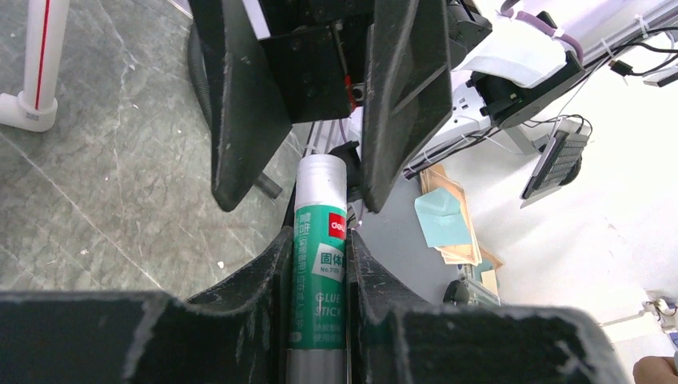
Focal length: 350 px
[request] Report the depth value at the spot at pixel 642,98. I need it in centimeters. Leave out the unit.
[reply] 93.3
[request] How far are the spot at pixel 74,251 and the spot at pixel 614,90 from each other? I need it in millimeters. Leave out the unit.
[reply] 1212
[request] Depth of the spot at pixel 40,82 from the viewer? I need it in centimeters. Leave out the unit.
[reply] 34.3
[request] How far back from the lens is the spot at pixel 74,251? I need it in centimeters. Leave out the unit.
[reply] 38.0
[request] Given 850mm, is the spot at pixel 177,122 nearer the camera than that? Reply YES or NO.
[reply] YES
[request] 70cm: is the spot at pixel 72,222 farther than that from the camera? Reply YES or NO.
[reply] NO
